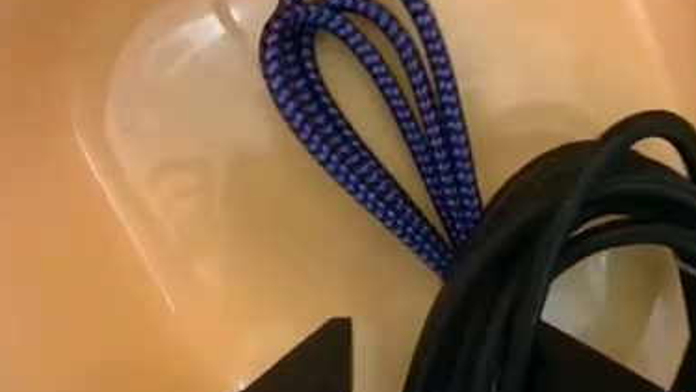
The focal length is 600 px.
Range to the spot at pixel (505, 246) (millimetres)? Roughly is fine.
Approx. 98 mm
Give the depth of the spot at pixel (101, 333) relative to the camera. I need it in millimetres. Roughly is fine.
Approx. 103 mm
Judging from the image, how far is the spot at pixel (41, 101) from the spot at pixel (101, 333) (millimetres)? Roughly is fine.
Approx. 42 mm
Give me the range from the camera to the spot at pixel (41, 101). I need it in millimetres. Roughly is fine.
Approx. 106 mm
